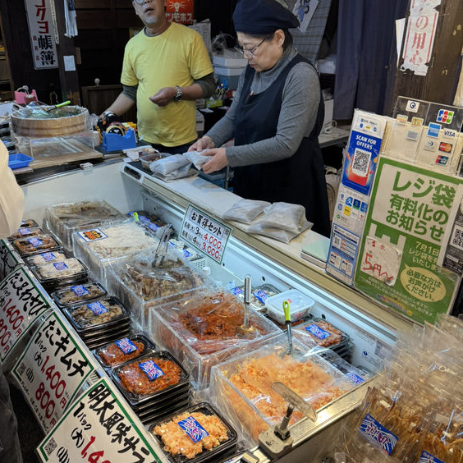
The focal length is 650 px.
The black plastic food tray @ (204, 454) or the spot at (330, 332), farther from camera?
(1) the black plastic food tray @ (204, 454)
(2) the spot at (330, 332)
=> 2
Say how far the black plastic food tray @ (204, 454) is from the clear plastic container lid @ (194, 436). (in meters)
=> 0.05 metres
depth of the spot at (377, 189)
(1) 1.49 metres
(2) 2.16 metres
=> 1
